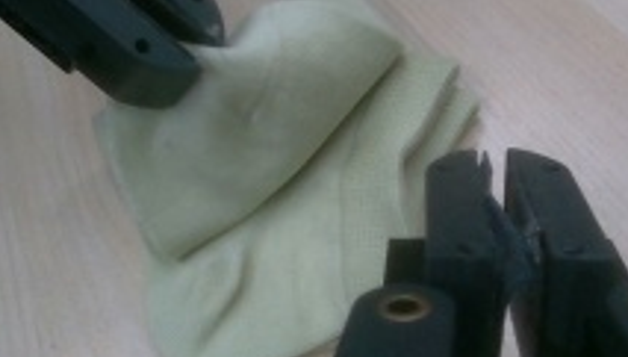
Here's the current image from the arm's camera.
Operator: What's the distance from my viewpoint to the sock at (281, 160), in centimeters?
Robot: 16.7 cm.
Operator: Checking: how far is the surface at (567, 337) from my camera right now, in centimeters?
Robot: 7.0 cm.
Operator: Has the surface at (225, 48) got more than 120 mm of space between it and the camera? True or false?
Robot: True.
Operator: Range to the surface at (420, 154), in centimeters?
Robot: 15.7 cm.
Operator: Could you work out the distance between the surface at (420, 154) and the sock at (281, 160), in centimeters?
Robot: 3.6 cm.
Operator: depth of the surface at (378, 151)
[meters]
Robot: 0.154 m.
